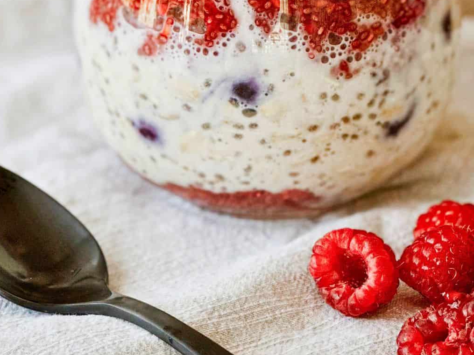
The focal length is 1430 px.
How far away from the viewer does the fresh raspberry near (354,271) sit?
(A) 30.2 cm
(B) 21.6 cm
A
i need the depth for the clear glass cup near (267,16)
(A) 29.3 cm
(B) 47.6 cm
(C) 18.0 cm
A
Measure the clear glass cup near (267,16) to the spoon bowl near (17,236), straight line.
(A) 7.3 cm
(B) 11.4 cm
A
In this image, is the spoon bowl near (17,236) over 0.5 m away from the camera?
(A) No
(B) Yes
A
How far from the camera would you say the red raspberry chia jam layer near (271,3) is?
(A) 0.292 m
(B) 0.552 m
A
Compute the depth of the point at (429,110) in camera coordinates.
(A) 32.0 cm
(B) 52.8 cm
A
